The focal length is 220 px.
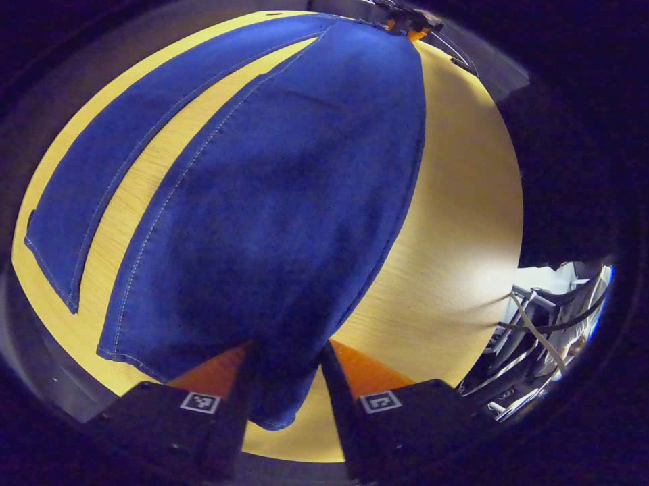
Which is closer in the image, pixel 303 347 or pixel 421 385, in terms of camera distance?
pixel 421 385

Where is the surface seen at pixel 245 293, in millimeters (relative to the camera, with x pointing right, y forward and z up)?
(-54, 139, -40)

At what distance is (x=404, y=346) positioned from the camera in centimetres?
15.2

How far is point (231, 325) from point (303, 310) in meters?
0.054

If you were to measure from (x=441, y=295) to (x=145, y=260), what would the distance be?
24.3 centimetres

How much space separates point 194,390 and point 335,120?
0.240 metres

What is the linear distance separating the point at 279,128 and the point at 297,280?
0.465ft

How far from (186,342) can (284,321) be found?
80mm

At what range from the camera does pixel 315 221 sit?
154 millimetres

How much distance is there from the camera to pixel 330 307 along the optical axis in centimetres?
14.5

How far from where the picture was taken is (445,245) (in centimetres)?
16.6

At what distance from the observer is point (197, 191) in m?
0.138

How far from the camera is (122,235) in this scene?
4.31 inches

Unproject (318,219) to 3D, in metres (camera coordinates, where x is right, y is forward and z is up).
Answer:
(-0.004, 0.154, 0.019)

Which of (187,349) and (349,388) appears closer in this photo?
(349,388)

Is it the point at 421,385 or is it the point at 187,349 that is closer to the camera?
the point at 421,385

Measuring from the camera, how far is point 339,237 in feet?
0.511

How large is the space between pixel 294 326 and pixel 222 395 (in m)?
0.082

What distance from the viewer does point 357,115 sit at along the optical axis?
174mm

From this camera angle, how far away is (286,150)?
0.155 m

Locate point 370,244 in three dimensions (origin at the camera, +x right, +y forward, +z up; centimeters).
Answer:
(3.4, 15.6, -0.1)
